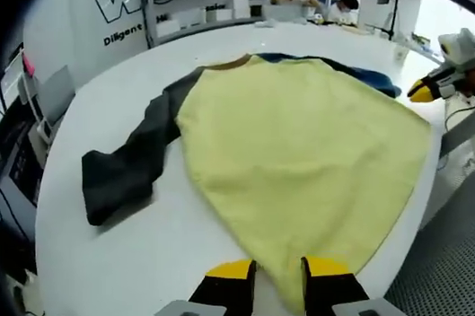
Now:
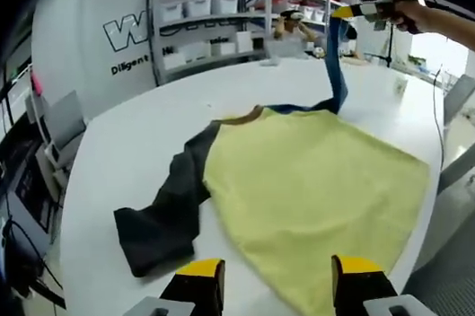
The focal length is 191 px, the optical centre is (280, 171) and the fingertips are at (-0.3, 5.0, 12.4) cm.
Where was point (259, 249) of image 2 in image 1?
[223, 187]
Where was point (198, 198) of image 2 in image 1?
[167, 138]
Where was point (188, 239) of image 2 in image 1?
[148, 178]
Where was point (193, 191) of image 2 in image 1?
[162, 129]
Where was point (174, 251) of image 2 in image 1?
[131, 192]
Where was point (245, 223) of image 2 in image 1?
[212, 159]
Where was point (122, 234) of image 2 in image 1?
[85, 180]
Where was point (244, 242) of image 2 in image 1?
[206, 179]
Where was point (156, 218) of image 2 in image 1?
[120, 159]
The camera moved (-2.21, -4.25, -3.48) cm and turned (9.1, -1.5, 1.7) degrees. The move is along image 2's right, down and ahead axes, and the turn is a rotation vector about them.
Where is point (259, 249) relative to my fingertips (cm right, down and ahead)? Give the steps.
Same point in image 1: (223, 187)
Lens distortion: small
With the camera's turn undone = (223, 187) rotated by (-9.1, 1.5, -1.7) degrees = (228, 220)
Shift in x = 228 - 259 = -31 px
Pixels from centre = 228 - 280 = -52 px
Depth = (focal length * move right - pixels from centre * move ahead) / shift = (191 * (-2.21) - (-52) * (-3.48)) / (-31) = (-422.11 - 180.96) / (-31) = -603.07 / (-31) = 19.5 cm
Right of the camera ~ -2.2 cm
Down from the camera ~ 8.5 cm
From the fingertips = (right, down, depth) - fingertips = (-2.2, 8.5, 19.5) - (-0.3, 5.0, 12.4) = (-1.9, 3.5, 7.1) cm
Between the fingers? no
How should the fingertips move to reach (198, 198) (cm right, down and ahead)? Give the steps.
Same point in image 1: (167, 138)
Lens distortion: too large to triangulate
Depth ~ 24.6 cm
Right of the camera ~ -11.3 cm
Down from the camera ~ 3.8 cm
From the fingertips = (right, down, depth) - fingertips = (-11.3, 3.8, 24.6) - (-0.3, 5.0, 12.4) = (-11.0, -1.2, 12.2) cm
Between the fingers? no
